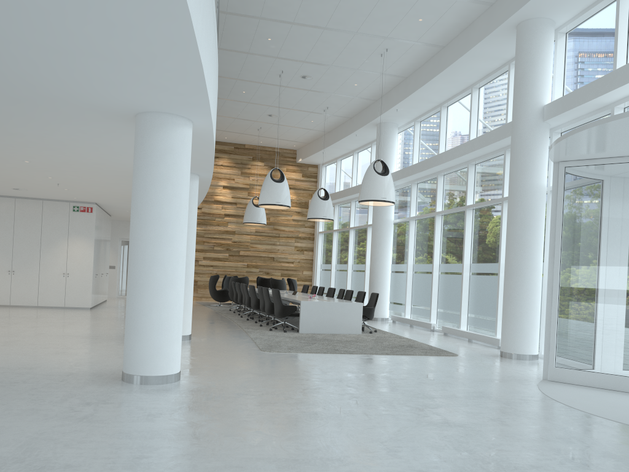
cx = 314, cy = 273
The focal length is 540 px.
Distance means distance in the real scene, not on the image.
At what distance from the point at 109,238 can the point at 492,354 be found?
14271 millimetres

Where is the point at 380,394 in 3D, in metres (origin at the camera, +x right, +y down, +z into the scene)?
(0.76, 1.40, 6.28)

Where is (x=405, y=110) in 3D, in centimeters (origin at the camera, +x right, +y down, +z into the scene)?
(259, -466, 1555)

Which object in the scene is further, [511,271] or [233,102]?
[233,102]

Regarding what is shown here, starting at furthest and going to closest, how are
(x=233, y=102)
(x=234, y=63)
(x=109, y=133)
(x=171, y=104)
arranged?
(x=233, y=102)
(x=234, y=63)
(x=109, y=133)
(x=171, y=104)

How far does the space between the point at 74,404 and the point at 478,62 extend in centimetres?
1070

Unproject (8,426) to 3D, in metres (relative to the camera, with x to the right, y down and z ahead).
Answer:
(-2.47, 1.23, 4.40)

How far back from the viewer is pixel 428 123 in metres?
15.8

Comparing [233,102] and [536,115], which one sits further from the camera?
[233,102]

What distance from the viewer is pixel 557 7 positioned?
30.8 feet

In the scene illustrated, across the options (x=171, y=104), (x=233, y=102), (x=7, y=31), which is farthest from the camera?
(x=233, y=102)

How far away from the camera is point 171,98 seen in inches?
223

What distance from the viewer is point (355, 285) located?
20.5 metres

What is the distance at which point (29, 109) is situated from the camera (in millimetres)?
6334

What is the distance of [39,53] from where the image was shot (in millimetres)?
4609

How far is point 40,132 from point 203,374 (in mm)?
4005

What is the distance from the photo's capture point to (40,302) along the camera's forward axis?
15433 mm

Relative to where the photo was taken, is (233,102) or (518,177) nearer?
(518,177)

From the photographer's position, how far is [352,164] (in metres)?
20.8

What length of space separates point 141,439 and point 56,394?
71.1 inches

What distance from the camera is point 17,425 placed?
443cm

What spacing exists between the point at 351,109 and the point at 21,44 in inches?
549

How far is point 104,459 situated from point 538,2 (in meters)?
9.62
